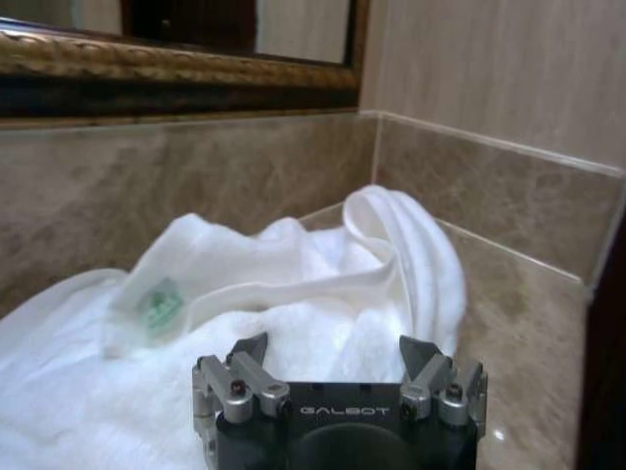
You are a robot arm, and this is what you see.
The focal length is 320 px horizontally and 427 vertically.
- depth of pixel <566, 123> (m): 0.437
- camera depth of pixel <320, 121> (m): 0.477
- pixel <566, 123> distance from pixel <61, 303> (m): 0.595
- est. distance pixel <314, 200> to pixel <225, 190> (m): 0.163
- pixel <285, 63> distance to camera (m): 0.397
